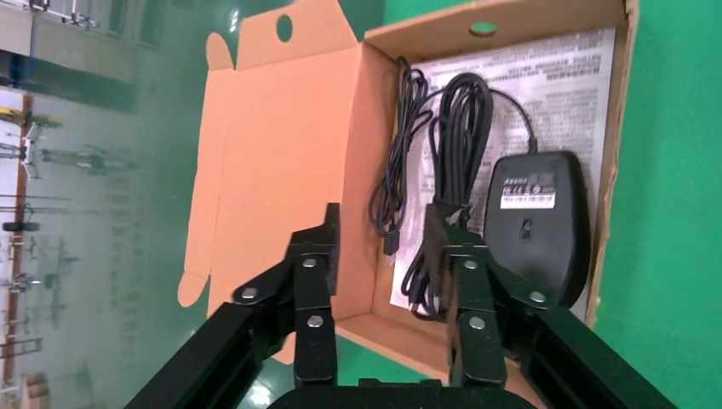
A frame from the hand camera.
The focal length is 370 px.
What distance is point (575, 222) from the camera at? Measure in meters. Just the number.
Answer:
0.198
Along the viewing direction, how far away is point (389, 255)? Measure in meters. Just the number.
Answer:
0.300
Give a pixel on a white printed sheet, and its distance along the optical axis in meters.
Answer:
(553, 77), 0.227 m
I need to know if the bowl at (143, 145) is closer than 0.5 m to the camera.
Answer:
Not found.
